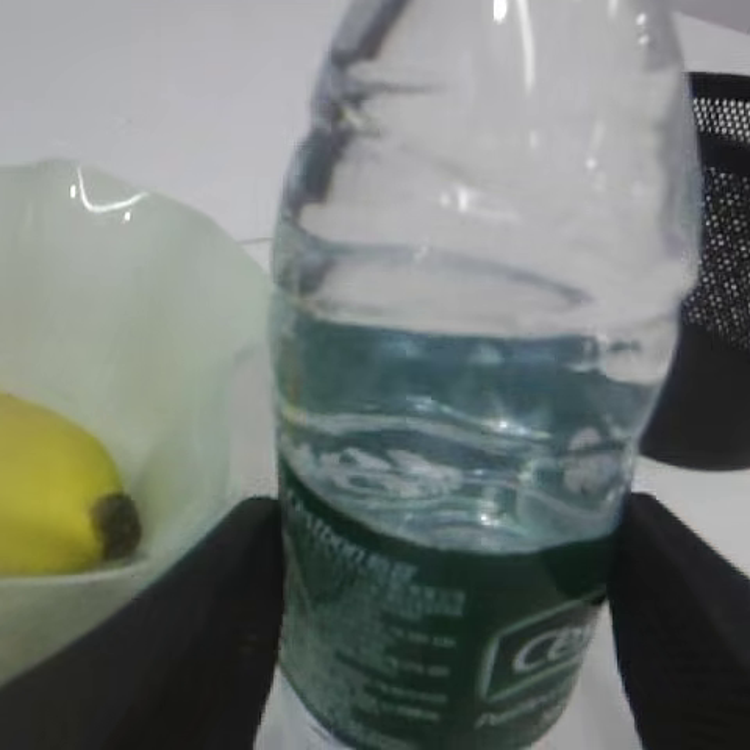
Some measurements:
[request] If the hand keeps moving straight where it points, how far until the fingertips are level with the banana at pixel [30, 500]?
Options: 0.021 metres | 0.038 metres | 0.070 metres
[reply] 0.038 metres
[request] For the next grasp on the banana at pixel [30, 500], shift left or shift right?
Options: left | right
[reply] left
